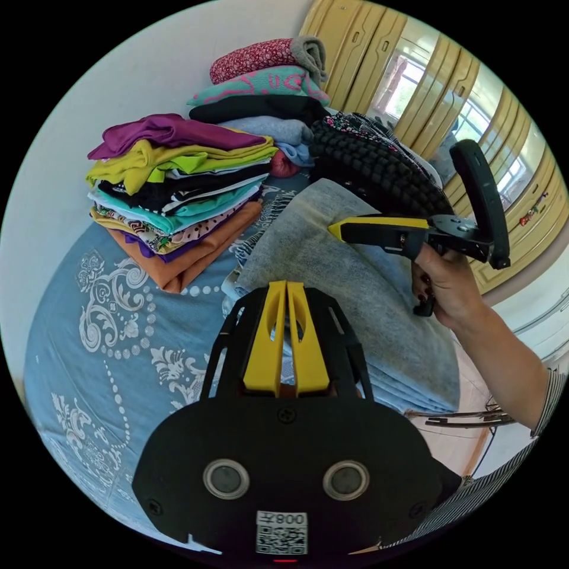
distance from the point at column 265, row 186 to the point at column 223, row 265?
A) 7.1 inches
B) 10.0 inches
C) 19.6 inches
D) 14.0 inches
D

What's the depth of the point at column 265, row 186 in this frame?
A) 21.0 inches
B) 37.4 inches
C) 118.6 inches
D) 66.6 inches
A

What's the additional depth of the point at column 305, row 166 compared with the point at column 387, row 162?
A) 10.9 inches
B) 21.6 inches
A

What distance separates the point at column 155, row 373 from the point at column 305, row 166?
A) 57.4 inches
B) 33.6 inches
B

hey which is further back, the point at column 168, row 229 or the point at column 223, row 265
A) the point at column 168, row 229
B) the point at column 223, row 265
B

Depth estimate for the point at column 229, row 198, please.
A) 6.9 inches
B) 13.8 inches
B

